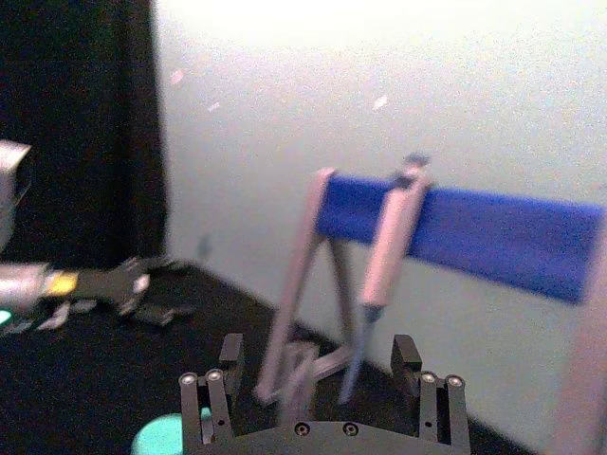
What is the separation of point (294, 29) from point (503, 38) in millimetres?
332

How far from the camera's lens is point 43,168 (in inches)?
32.83

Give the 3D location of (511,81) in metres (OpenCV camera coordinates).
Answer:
(0.211, -0.148, 0.371)

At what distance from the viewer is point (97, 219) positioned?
93.2 centimetres

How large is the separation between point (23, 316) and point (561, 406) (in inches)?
18.09

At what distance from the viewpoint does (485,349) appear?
0.420m

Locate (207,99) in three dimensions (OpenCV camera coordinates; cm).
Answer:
(-20.5, -28.2, 81.3)

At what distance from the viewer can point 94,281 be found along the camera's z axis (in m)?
0.399

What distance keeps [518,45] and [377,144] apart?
0.190m

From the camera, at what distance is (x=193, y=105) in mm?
863

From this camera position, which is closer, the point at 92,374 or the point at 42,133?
the point at 92,374

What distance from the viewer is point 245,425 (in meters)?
0.402

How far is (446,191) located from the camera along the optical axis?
32.3 cm

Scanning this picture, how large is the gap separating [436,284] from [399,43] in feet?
0.990

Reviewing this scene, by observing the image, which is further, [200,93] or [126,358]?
[200,93]

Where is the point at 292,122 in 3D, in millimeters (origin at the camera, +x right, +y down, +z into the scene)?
(-14, -175, 620)

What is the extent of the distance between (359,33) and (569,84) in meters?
0.268

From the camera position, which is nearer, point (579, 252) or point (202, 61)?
point (579, 252)

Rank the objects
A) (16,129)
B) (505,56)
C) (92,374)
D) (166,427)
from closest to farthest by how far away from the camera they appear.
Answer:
1. (166,427)
2. (505,56)
3. (92,374)
4. (16,129)

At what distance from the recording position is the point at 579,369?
23.2 centimetres

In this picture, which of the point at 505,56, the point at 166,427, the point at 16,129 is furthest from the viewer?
the point at 16,129

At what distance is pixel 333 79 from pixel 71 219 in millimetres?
719

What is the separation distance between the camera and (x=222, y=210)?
0.817 meters
